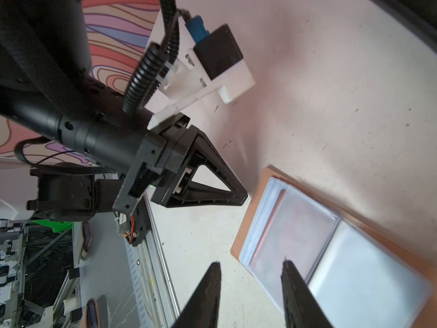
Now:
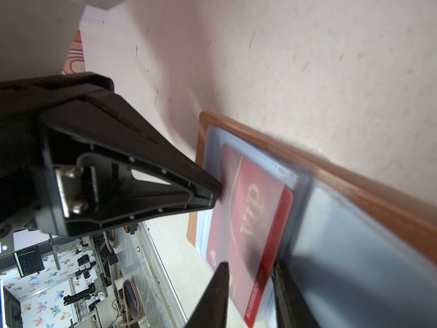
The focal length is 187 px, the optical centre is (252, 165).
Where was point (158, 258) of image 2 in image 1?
[165, 274]
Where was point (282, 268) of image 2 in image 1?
on the gripper
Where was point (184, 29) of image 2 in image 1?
[273, 119]
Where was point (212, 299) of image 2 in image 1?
on the gripper
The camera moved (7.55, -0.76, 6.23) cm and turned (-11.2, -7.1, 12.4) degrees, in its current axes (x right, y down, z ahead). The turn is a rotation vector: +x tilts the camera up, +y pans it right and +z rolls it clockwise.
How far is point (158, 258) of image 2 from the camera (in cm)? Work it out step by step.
Match in image 1: (165, 274)
Lens distortion: small, but non-square pixels can throw off triangulation
Estimated depth: about 29.0 cm
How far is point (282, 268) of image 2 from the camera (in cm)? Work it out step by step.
Match in image 1: it moves with the camera, so can't triangulate
Estimated depth: about 8.6 cm
